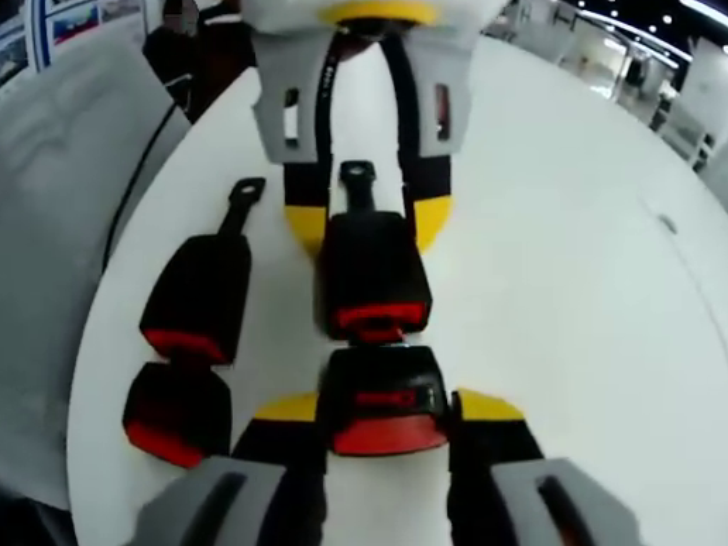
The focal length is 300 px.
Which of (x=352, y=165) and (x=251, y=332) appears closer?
(x=251, y=332)

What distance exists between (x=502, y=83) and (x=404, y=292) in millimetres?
614

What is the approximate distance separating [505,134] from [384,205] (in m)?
0.227

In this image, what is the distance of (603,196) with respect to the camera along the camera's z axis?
0.832 feet

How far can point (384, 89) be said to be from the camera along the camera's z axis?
0.394 m

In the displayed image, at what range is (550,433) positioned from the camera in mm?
119

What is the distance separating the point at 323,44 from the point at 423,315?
0.418 feet

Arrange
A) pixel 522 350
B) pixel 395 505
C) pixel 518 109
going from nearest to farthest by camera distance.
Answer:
pixel 395 505 < pixel 522 350 < pixel 518 109

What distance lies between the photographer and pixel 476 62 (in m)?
0.613

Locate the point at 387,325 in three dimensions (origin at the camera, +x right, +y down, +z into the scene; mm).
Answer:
(11, 24, 138)

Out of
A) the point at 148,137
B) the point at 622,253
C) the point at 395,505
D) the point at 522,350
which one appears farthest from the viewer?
the point at 148,137

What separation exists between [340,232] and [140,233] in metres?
0.181

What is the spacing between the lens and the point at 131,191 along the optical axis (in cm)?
22.8

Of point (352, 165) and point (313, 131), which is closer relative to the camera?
point (313, 131)

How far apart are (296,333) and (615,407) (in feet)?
0.657

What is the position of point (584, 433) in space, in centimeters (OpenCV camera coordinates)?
(12.2, 9.2, 11.5)

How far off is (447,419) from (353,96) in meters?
0.406

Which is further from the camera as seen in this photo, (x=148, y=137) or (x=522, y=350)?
(x=148, y=137)

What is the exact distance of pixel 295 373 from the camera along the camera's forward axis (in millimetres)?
143

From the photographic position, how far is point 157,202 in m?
0.224

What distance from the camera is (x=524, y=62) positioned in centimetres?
78.4

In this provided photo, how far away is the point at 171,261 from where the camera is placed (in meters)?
0.148

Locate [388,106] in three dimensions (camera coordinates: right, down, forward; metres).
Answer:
(0.030, -0.217, 0.346)
